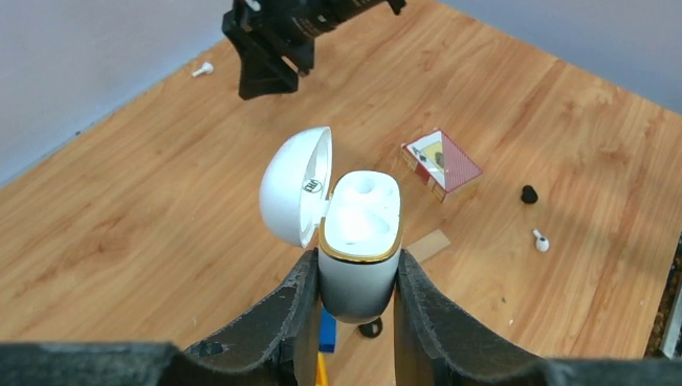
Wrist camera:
Question: Can you tell how far pixel (x=377, y=167) is from the camera?
Answer: 59.6cm

Question: Can you tell how far pixel (x=669, y=208) is from the camera?
Answer: 58.3cm

Question: Can you tell how far pixel (x=608, y=141) is from the camera?
Answer: 64.8cm

Question: Can you tell how far pixel (x=88, y=175) is from the camera?
Answer: 56.5cm

Question: Can you tell how far pixel (x=286, y=350) is from the camera?
Answer: 7.5cm

